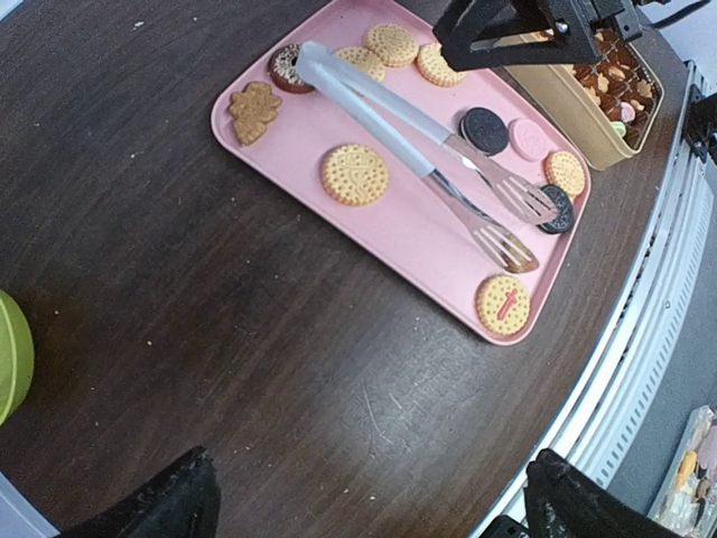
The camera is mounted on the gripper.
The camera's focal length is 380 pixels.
Question: If this photo were printed on thin paper and viewed from the front, which side would the pink cookie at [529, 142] be on, right or left?
Answer: right

Question: If the gripper moves left in the camera's view, relative to the pink cookie is it heading toward it or away from it?
Answer: away from it

